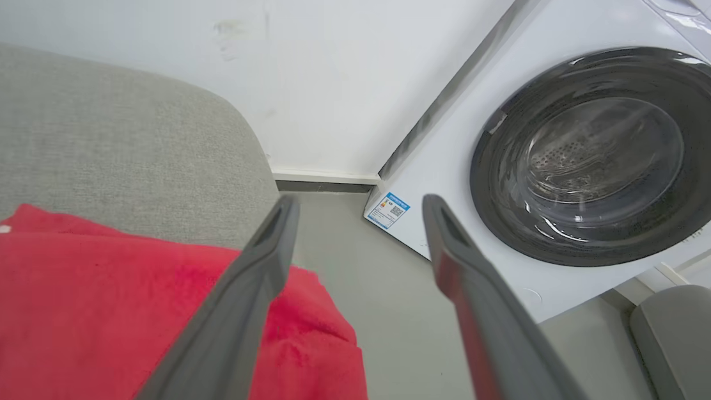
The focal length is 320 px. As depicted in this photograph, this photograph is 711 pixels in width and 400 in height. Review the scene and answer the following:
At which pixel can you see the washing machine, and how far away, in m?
(590, 150), 0.610 m

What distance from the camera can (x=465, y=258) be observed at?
0.080m

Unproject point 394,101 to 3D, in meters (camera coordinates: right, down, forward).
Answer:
(0.089, -0.222, 0.693)

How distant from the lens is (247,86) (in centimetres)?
53.9

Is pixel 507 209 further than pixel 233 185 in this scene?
Yes

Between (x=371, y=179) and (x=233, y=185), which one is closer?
(x=233, y=185)

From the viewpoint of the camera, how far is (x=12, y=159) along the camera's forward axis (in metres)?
0.185

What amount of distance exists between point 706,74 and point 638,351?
1.146 m

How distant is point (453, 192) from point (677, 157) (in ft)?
1.394

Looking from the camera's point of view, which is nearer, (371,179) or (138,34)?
(138,34)

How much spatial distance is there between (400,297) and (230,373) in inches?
27.17

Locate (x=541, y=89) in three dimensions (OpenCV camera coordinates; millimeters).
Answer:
(329, -194, 534)

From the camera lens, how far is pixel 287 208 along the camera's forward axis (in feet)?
0.323

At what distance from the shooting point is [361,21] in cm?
52.2

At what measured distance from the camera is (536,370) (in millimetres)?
57

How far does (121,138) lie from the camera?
24.1cm

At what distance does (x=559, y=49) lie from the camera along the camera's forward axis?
51.1cm

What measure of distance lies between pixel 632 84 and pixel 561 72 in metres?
0.126
